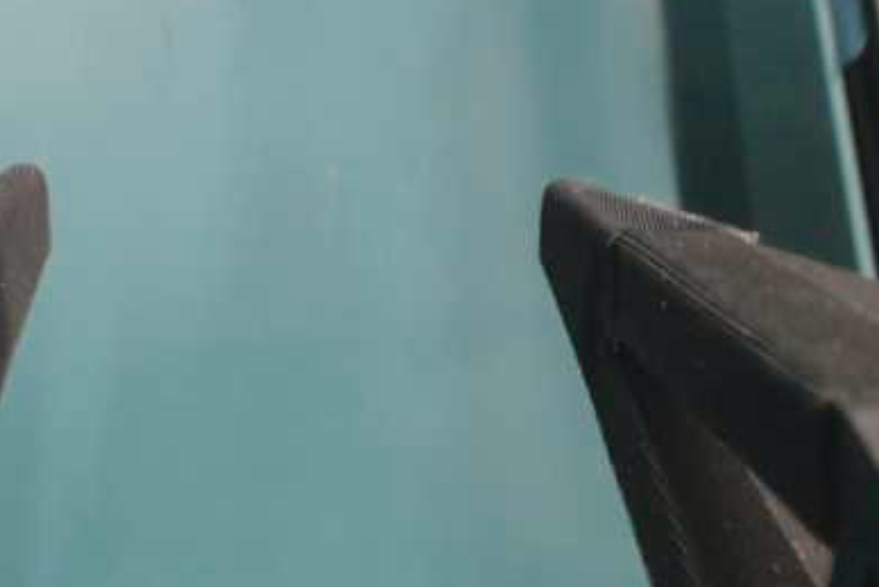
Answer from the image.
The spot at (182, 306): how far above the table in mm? 0 mm
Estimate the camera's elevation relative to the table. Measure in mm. 248 mm
